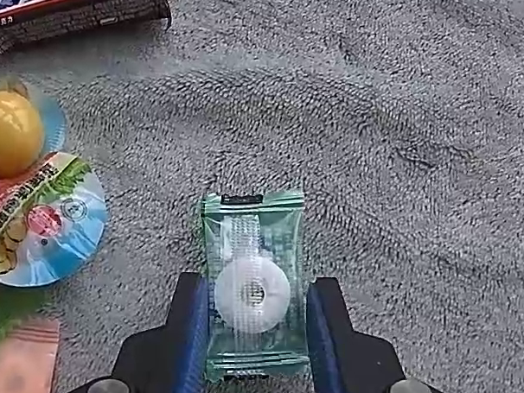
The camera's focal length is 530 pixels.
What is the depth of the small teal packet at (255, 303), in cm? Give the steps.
Physical span ≈ 4.6 cm
Edge pixels: (251, 195), (258, 375)
Apparent span = √((258 − 251)² + (375 − 195)²) = 180 px
Depth = focal length × physical span / apparent span = 530 × 4.6 / 180 = 13.5 cm
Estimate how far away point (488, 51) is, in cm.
16.7
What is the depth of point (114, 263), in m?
0.144
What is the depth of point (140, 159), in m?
0.157
